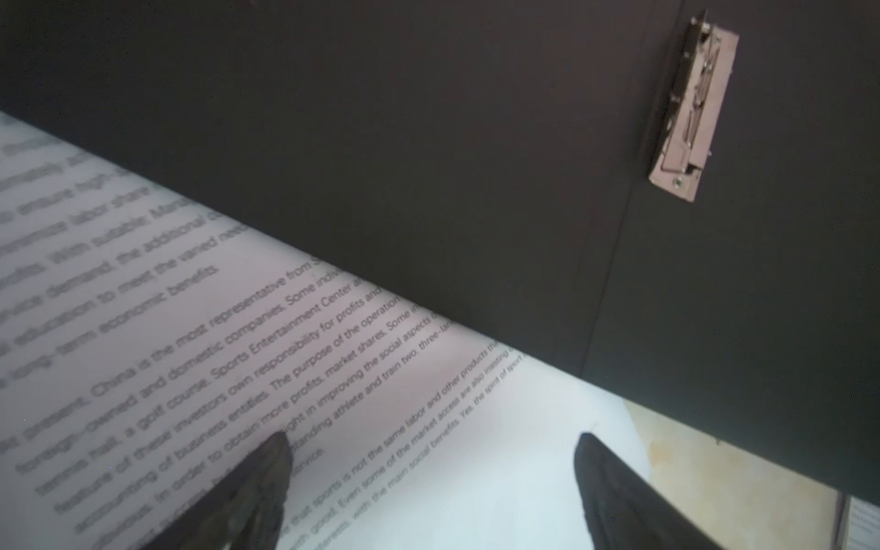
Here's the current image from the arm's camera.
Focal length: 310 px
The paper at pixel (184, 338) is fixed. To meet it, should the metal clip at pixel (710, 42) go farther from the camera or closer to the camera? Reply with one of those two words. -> Closer
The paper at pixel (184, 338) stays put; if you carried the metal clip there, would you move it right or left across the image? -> Left
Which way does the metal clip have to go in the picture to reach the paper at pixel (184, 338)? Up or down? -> Down
